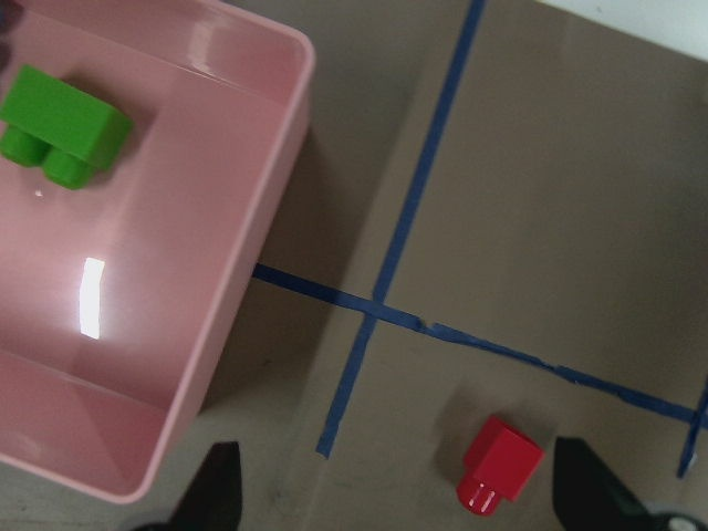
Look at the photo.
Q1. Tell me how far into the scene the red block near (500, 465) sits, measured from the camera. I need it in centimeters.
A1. 31.8

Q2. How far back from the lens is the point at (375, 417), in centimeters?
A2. 34.8

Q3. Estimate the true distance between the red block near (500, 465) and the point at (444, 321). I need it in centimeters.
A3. 9.6

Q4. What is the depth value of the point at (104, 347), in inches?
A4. 13.5

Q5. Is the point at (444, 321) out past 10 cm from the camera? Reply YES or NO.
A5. YES.

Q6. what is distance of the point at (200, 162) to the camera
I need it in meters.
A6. 0.345

